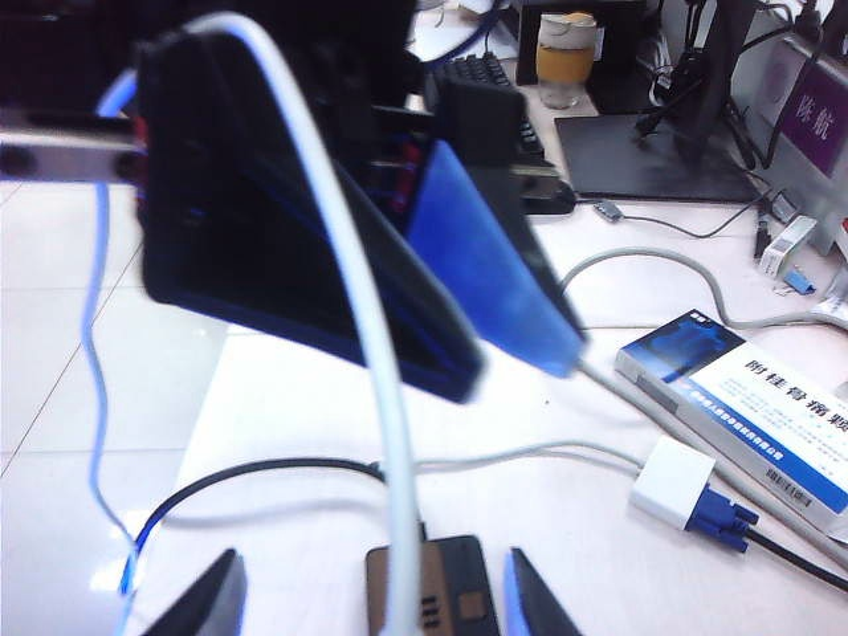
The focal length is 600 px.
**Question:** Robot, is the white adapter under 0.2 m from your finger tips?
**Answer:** No

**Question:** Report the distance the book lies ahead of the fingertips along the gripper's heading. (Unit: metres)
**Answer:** 0.295 m

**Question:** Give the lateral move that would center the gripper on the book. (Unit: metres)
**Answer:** 0.247 m right

